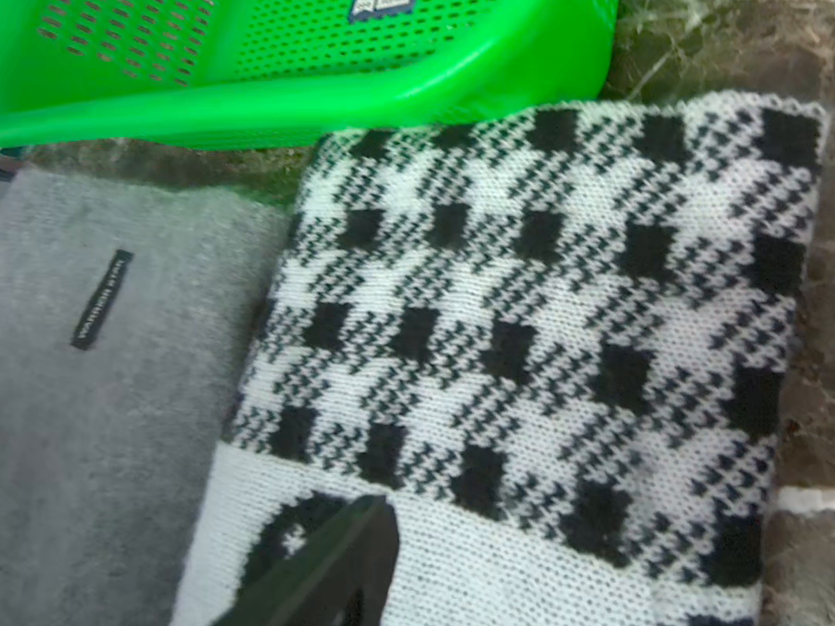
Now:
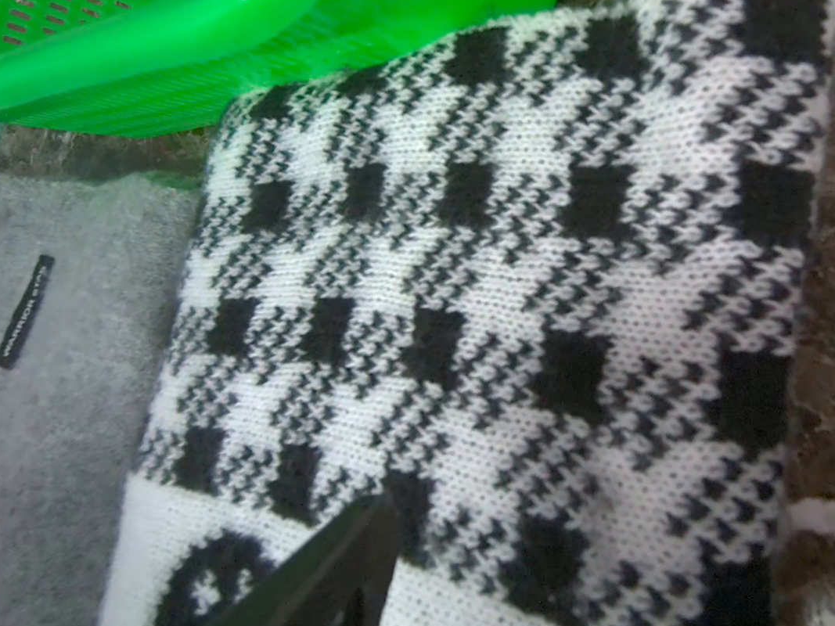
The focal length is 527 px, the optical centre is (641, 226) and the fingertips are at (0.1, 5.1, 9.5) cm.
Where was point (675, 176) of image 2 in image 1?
[708, 239]
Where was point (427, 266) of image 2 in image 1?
[504, 288]
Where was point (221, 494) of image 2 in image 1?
[313, 462]
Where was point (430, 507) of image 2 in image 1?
[503, 473]
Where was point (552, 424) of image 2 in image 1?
[606, 413]
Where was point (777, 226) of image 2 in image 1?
[779, 280]
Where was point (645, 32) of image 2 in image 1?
[690, 132]
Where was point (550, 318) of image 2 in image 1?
[606, 334]
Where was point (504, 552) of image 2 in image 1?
[564, 507]
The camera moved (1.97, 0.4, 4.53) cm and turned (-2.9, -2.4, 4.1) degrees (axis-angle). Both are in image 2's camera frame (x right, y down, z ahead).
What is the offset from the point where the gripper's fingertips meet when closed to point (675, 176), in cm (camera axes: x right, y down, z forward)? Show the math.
Same point in image 1: (708, 239)
Lens distortion: small
Without the rotation = (708, 239) rotated by (2.9, 2.4, -4.1) degrees = (730, 207)
Disparity in x = 730 − 675 = 55 px
Pixels from centre = 730 − 641 = 89 px
Depth = (focal length × move right − pixels from centre × move ahead) / disparity = (527 × 1.97 − 89 × 4.53) / 55 = (1038.19 − 403.17) / 55 = 635.02 / 55 = 11.5 cm
Right of the camera = (x − centre x) × depth / focal length = (675 − 641) × 11.5 / 527 = 0.7 cm
Down from the camera = (y − centre y) × depth / focal length = (176 − 226) × 11.5 / 527 = -1.1 cm
From the fingertips = (right, down, depth) − fingertips = (0.7, -1.1, 11.5) − (0.1, 5.1, 9.5) = (0.6, -6.2, 2.0) cm
Between the fingers? no
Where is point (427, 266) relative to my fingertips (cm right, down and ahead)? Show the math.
Same point in image 1: (504, 288)
Lens distortion: small
Without the rotation = (504, 288) rotated by (2.9, 2.4, -4.1) degrees = (532, 269)
Disparity in x = 532 − 427 = 105 px
Pixels from centre = 532 − 641 = -109 px
Depth = (focal length × move right − pixels from centre × move ahead) / disparity = (527 × 1.97 − (-109) × 4.53) / 105 = (1038.19 − (-493.77)) / 105 = 1531.96 / 105 = 14.6 cm
Right of the camera = (x − centre x) × depth / focal length = (427 − 641) × 14.6 / 527 = -5.9 cm
Down from the camera = (y − centre y) × depth / focal length = (266 − 226) × 14.6 / 527 = 1.1 cm
From the fingertips = (right, down, depth) − fingertips = (-5.9, 1.1, 14.6) − (0.1, 5.1, 9.5) = (-6.0, -4.0, 5.1) cm
Between the fingers? no
